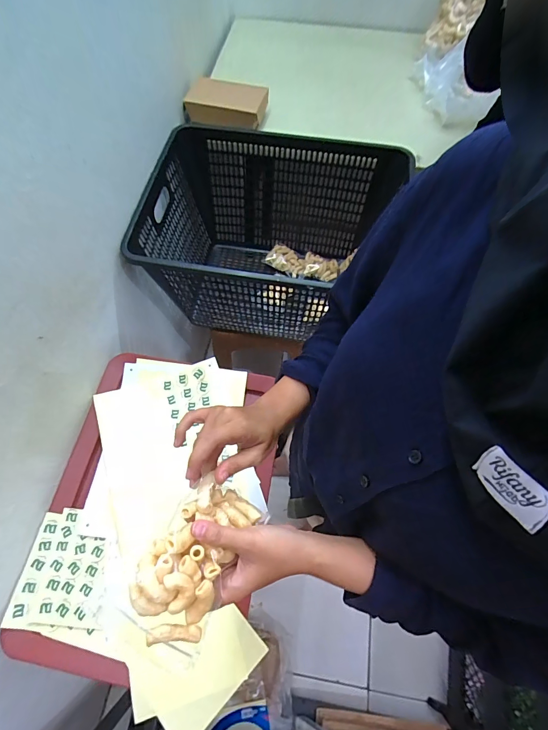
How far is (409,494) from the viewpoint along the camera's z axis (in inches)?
9.08

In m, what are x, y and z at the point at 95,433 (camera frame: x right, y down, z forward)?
(-0.341, 0.134, 0.609)

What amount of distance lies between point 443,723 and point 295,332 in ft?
3.934

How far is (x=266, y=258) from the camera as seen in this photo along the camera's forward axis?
3.365 ft

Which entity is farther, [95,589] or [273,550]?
[95,589]

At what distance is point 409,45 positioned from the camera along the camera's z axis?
101.8 cm

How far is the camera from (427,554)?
231 mm

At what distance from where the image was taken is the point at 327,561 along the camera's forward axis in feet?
0.917

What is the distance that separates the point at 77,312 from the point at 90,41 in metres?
0.487

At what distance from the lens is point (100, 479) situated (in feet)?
1.891

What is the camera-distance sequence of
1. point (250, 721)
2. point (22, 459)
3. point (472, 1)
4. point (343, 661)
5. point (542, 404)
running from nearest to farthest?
point (542, 404) < point (22, 459) < point (250, 721) < point (472, 1) < point (343, 661)

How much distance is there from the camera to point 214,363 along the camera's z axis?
0.669 meters

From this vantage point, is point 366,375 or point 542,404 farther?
point 366,375

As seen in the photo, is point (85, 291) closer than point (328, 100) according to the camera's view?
Yes

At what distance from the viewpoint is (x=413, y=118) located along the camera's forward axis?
1.134 m

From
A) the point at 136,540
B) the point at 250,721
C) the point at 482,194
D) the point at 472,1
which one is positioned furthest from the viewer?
the point at 472,1

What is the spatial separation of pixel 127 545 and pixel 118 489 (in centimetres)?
9.5

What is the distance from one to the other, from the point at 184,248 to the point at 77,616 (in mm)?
835

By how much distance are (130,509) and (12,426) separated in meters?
0.239

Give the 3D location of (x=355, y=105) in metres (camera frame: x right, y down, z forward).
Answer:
(0.239, -0.764, 1.020)

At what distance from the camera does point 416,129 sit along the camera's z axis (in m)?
1.159

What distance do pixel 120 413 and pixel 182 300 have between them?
0.311 meters

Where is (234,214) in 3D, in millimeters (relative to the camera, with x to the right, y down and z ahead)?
(-119, -445, 1002)
